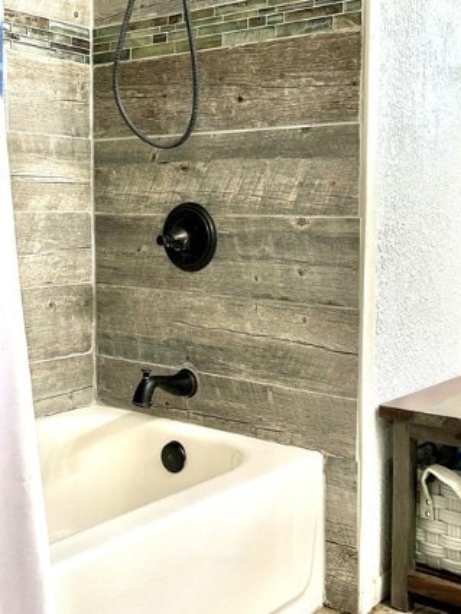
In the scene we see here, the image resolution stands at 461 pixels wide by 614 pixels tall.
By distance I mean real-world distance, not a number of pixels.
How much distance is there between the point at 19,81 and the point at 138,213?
46 cm

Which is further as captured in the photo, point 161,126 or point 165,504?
point 161,126

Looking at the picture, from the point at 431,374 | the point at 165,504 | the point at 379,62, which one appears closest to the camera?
the point at 165,504

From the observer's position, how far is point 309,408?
1.97 m

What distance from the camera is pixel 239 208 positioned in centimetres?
204

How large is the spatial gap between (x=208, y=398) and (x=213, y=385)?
0.04 meters

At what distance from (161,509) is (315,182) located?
809 millimetres

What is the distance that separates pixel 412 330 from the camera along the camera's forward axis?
6.92 feet

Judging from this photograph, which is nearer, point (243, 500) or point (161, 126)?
point (243, 500)

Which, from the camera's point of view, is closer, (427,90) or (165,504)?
(165,504)

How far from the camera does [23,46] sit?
2.07 meters

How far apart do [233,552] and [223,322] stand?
0.60 m

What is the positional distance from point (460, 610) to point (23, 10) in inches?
69.6

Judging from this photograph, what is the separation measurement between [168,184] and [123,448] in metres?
0.69

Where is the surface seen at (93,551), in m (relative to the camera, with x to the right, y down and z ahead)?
(-0.23, 0.40, 1.39)

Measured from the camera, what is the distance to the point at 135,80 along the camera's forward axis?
86.7 inches

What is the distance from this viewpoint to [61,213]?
2229 mm

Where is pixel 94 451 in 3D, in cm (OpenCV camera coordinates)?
(-35, 37, 216)

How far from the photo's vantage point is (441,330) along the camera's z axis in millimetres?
2262

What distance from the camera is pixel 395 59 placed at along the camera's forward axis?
1929 millimetres

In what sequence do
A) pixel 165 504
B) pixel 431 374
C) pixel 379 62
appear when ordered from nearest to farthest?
pixel 165 504, pixel 379 62, pixel 431 374

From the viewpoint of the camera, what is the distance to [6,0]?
6.58 ft

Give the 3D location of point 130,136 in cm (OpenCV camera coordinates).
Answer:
(-27, -46, 222)
